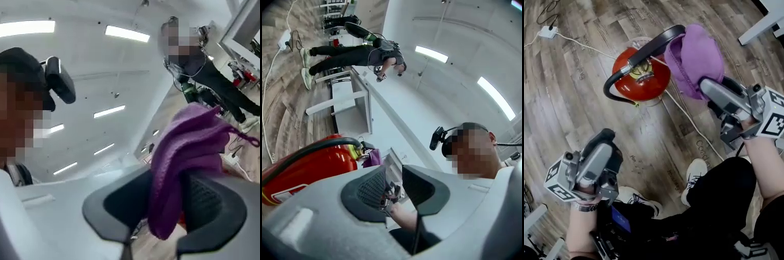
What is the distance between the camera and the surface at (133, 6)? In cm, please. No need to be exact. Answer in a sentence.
The z-distance from the camera to the surface at (133, 6) is 183cm.
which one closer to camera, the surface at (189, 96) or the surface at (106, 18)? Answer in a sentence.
Of the surface at (189, 96) and the surface at (106, 18), nearest the camera position is the surface at (189, 96).
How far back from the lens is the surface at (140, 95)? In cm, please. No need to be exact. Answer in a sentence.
The depth of the surface at (140, 95) is 516cm.
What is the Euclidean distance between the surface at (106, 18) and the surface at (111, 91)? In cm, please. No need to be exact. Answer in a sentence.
The distance of the surface at (106, 18) from the surface at (111, 91) is about 254cm.
